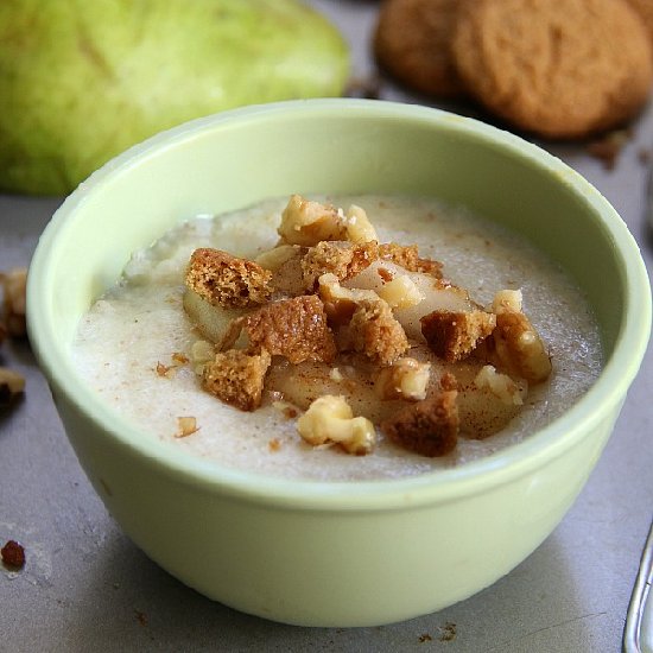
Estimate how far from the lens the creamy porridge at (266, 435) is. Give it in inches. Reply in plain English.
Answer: The creamy porridge at (266, 435) appears at a camera distance of 10.5 in.
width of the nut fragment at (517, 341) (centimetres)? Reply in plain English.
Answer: In reality, the nut fragment at (517, 341) is 1.0 cm wide.
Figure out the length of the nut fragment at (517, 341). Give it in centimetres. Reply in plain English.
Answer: The object referred to as the nut fragment at (517, 341) is roughly 1.7 cm long.
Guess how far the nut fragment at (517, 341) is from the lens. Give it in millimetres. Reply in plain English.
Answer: The distance from the camera to the nut fragment at (517, 341) is 277 mm.
